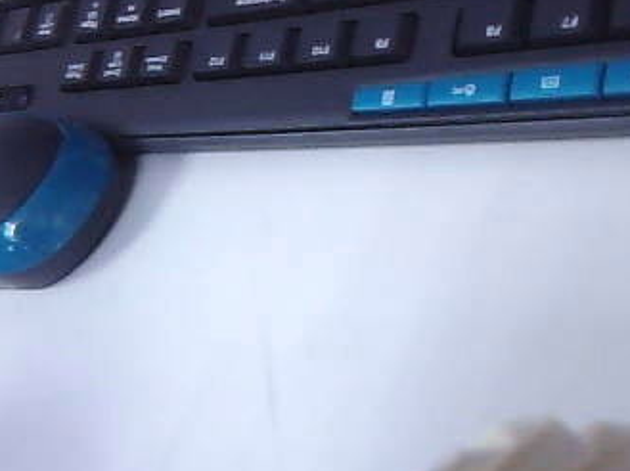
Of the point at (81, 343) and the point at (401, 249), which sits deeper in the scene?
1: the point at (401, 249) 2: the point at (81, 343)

2

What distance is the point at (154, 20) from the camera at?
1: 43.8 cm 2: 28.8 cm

2

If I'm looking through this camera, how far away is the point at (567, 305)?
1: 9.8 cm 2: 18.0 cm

2

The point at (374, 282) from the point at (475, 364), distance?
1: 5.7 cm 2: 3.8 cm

2

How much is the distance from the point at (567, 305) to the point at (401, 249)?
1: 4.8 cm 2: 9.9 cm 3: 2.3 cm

1

